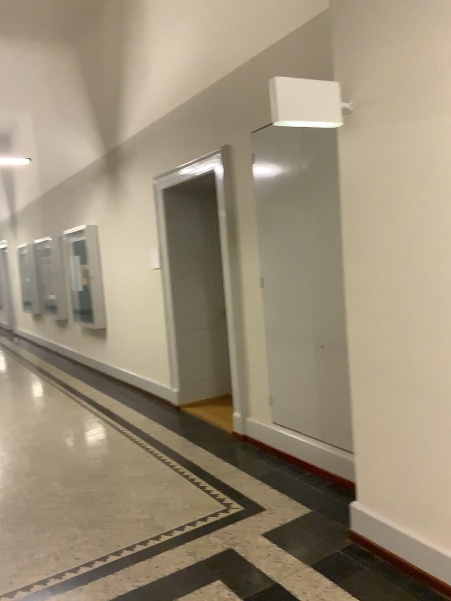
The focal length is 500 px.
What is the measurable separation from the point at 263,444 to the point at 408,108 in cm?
287

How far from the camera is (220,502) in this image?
10.6ft

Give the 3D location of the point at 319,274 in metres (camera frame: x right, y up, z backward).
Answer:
(0.64, 0.13, -3.40)

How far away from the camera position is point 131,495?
3.42m

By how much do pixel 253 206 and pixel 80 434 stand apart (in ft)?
8.75

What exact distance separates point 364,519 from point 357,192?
169 cm

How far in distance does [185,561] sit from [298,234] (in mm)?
2160

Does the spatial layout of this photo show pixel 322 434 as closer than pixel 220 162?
Yes

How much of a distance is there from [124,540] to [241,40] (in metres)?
3.59

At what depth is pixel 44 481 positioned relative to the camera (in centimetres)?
375

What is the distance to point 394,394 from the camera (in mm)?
2387

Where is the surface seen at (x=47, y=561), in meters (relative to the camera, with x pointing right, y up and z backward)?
(-0.97, -1.46, -2.73)

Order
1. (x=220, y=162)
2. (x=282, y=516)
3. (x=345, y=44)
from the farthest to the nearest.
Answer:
(x=220, y=162), (x=282, y=516), (x=345, y=44)

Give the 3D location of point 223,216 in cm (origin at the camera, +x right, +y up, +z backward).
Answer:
(-1, 67, -434)

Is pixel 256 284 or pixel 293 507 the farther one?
pixel 256 284

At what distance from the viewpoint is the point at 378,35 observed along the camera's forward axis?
89.6 inches

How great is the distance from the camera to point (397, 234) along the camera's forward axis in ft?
7.52

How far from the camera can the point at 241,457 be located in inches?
154

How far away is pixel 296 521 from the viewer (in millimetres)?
2908

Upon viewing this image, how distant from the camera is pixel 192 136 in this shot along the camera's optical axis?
4.72 meters

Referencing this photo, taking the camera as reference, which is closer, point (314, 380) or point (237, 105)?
point (314, 380)

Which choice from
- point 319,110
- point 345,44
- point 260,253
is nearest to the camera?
point 319,110

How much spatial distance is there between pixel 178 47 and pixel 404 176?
11.0 feet
